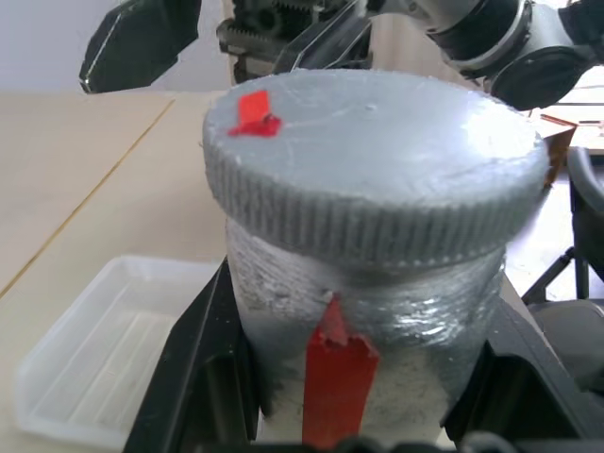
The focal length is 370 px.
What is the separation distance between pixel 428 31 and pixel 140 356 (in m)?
0.292

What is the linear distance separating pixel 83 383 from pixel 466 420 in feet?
0.718

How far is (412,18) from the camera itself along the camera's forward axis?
25.7cm

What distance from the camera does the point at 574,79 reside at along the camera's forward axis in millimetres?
275

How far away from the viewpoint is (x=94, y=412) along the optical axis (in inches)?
7.75

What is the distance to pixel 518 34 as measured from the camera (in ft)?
0.843

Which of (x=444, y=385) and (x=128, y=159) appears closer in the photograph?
(x=444, y=385)

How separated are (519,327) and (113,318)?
0.249m

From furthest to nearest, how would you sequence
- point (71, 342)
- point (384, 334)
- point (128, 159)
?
1. point (128, 159)
2. point (71, 342)
3. point (384, 334)

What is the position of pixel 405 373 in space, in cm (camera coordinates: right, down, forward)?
(1.6, 2.2, 5.7)

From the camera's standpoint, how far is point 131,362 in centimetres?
22.3

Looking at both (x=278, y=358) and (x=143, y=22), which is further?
(x=143, y=22)

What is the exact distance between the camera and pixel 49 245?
322 millimetres

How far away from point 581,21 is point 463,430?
1.036 ft

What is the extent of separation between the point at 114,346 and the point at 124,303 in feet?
0.110

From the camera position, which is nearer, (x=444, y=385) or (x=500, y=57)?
(x=444, y=385)

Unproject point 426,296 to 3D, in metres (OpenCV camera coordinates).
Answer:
(0.017, 0.010, 0.053)

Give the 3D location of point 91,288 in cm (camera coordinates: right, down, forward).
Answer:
(-14.3, 4.1, 24.9)

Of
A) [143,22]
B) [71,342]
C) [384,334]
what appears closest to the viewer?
[384,334]

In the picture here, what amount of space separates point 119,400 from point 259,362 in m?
0.183

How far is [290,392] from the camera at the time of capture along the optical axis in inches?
2.46

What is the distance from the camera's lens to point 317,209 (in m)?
0.049

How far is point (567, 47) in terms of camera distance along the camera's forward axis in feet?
0.864
